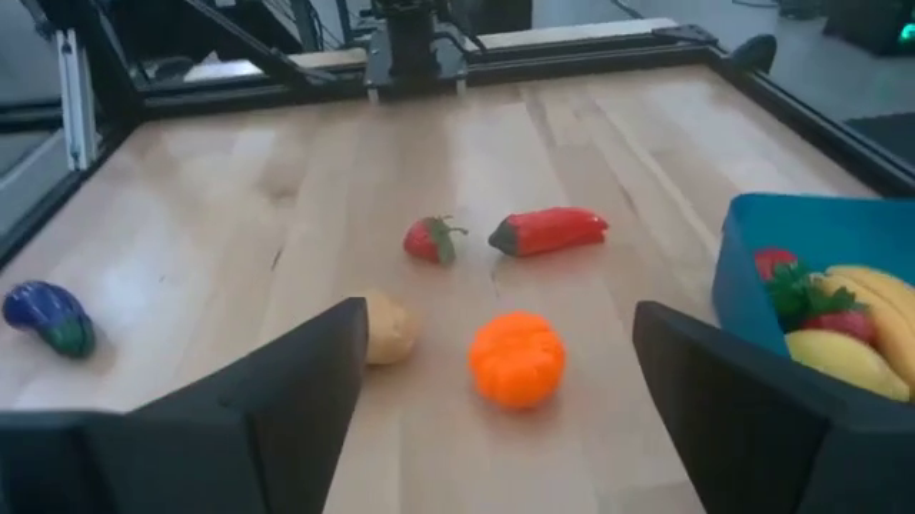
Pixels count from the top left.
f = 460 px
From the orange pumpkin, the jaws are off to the left as seen in the photo.
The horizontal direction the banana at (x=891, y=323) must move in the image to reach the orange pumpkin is left.
